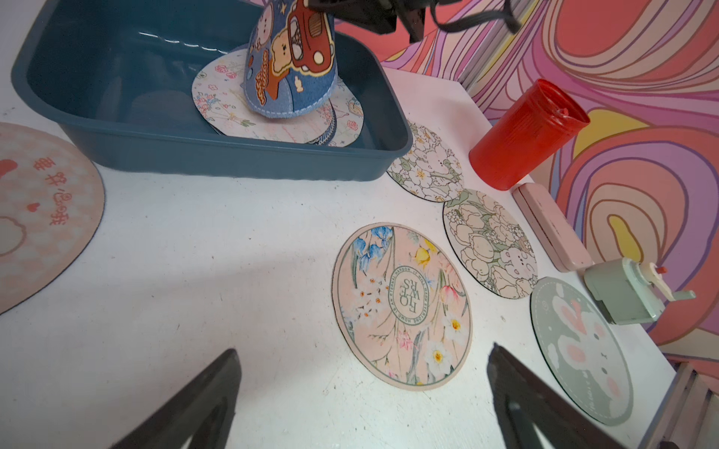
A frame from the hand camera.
### Where does the pale coaster located at 485,234 sit, left or right, with respect to the gripper?
right

### Which way should the end effector shift to line up with the blue bear-and-cake coaster located at 290,75, left or right?
left

### Where does the pink floral coaster located at 400,300 sit laterally compared with the fingertips (cm)?
right: 4.6

### How much should the hand move up or down, in its own frame, to line up with the blue bear-and-cake coaster located at 290,75 (cm)?
up: 9.7

### Tell me how much farther the gripper must advance to line up with the blue bear-and-cake coaster located at 290,75. I need it in cm. Number only.
25.8

### Along the gripper's pointing direction, how far is the fingertip plane from the pale coaster located at 485,234 (cm)? Number only.
28.3

